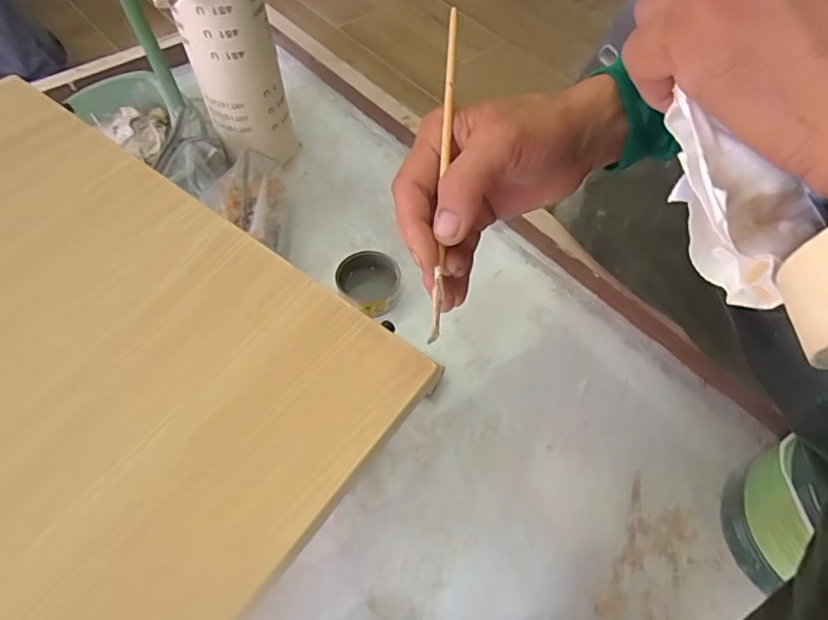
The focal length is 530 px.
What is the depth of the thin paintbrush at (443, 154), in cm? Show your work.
Edge pixels: (454, 7), (435, 341)
Actual span across the line of sight ≈ 17.3 cm
Span in the image = √((454 - 435)² + (341 - 7)²) = 335 px
Distance from the camera = focal length × actual span / span in the image = 530 × 17.3 / 335 = 27.4 cm
